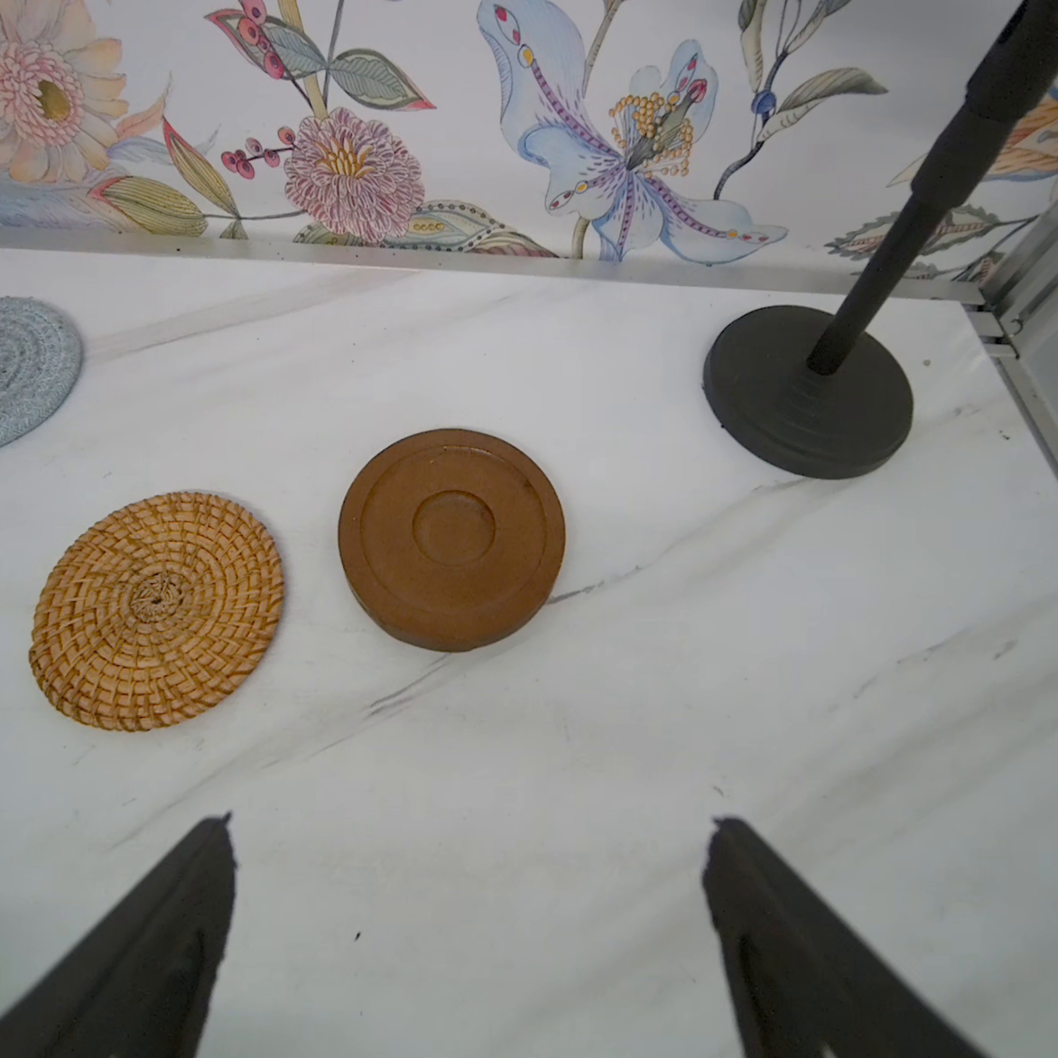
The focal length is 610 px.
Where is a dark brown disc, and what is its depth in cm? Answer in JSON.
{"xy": [450, 516], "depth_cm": 29.9}
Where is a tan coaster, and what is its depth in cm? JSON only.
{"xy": [161, 599], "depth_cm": 27.3}
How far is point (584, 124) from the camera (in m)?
0.365
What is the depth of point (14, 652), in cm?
26.2
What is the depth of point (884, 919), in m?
0.225
